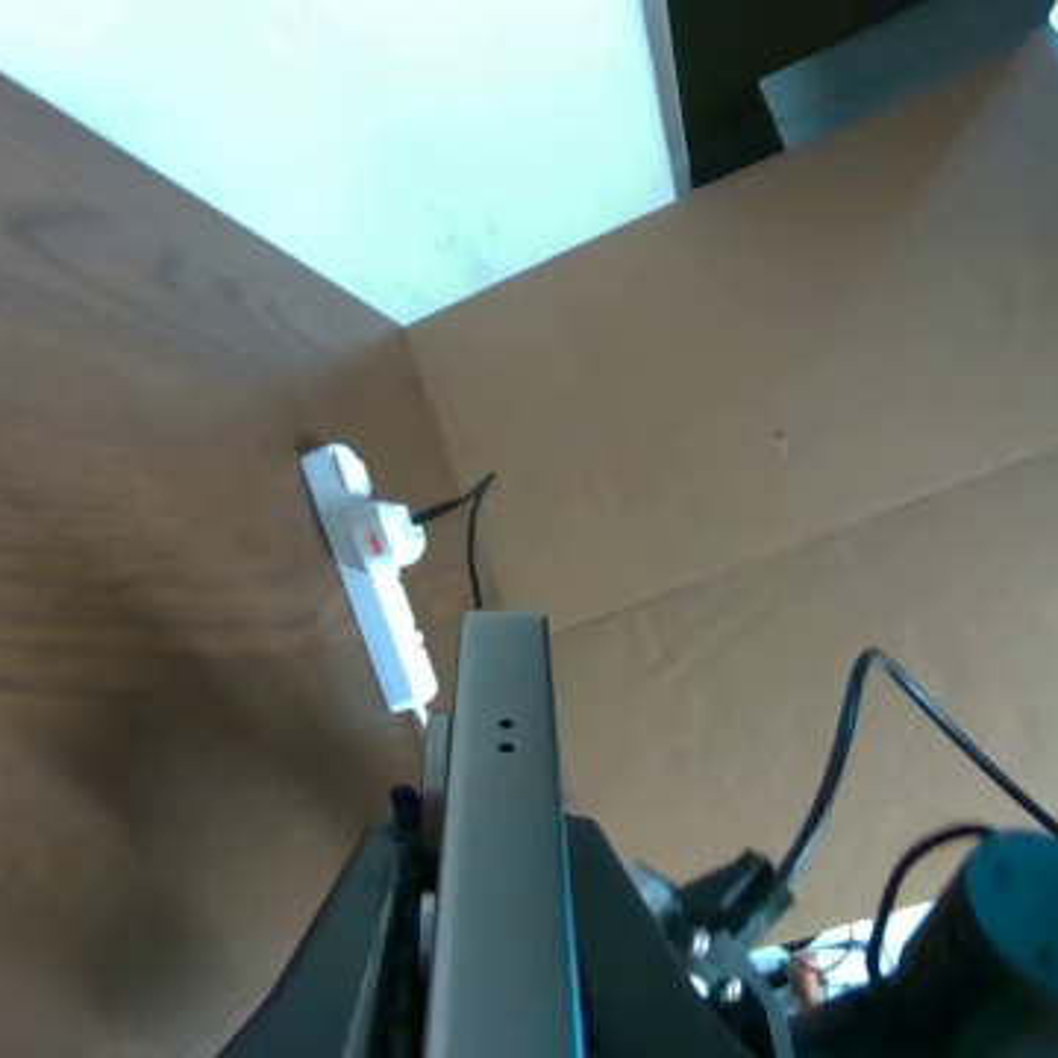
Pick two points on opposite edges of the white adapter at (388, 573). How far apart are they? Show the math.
Real size ≈ 20.6 cm
Endpoints: (342, 445), (432, 694)
Size in pixels = sqrt((432 - 342)^2 + (694 - 445)^2) = 265 px
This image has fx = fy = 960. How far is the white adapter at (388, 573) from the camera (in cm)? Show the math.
Depth = focal length * real size / size in pixels = 960 * 20.6 / 265 = 74.6 cm
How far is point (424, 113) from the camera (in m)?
0.750
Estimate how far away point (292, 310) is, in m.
0.853
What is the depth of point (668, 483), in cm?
108.1
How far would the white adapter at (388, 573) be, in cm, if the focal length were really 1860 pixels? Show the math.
Depth = focal length * real size / size in pixels = 1860 * 20.6 / 265 = 144.6 cm
